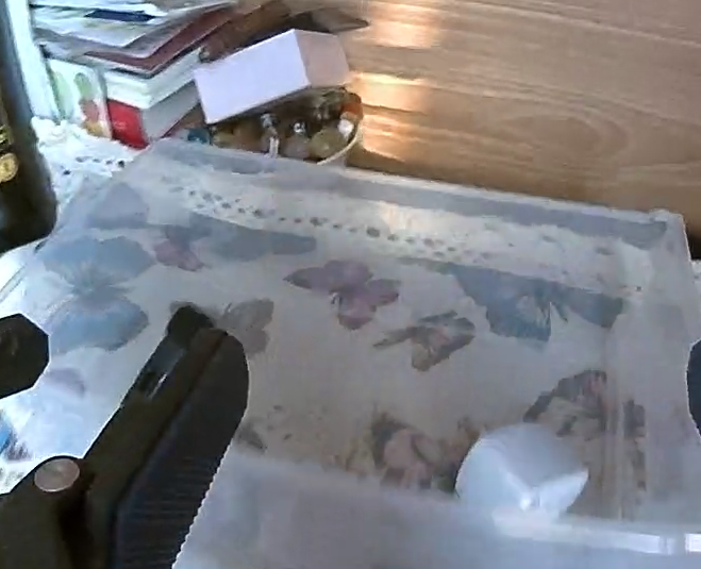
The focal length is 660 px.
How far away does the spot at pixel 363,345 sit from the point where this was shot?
309 mm

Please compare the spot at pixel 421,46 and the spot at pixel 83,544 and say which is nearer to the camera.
The spot at pixel 83,544

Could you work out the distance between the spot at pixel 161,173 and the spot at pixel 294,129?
83 mm

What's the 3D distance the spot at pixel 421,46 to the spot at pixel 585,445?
252 mm

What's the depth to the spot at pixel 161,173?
369 mm

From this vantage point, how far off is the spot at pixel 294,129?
379 mm

